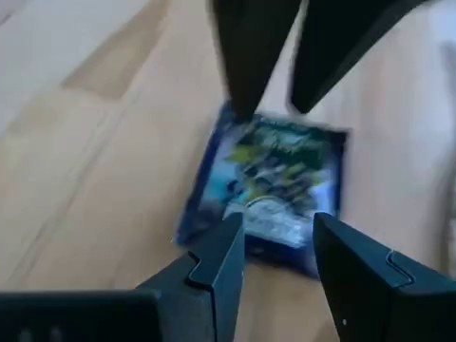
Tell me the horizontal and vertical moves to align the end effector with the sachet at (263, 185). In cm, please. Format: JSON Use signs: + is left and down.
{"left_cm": 0.6, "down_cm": -0.1}
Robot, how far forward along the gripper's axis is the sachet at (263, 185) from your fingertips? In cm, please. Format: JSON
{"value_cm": 3.2}
